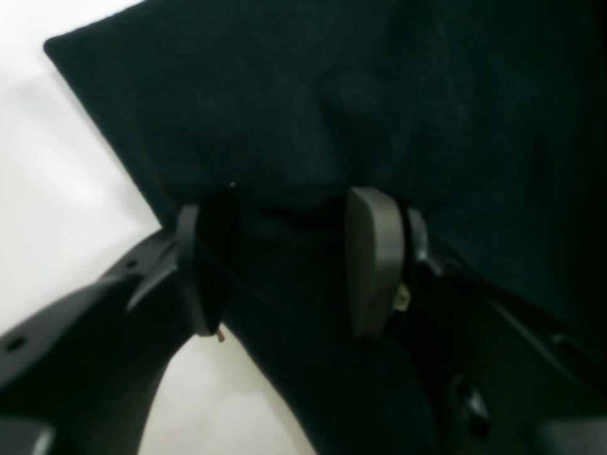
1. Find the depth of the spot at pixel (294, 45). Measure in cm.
Around 10.7 cm
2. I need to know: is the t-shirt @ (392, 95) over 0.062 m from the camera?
Yes
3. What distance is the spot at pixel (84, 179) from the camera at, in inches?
Around 4.3 in
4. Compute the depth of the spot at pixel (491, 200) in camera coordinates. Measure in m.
Around 0.124 m
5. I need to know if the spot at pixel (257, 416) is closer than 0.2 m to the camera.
Yes
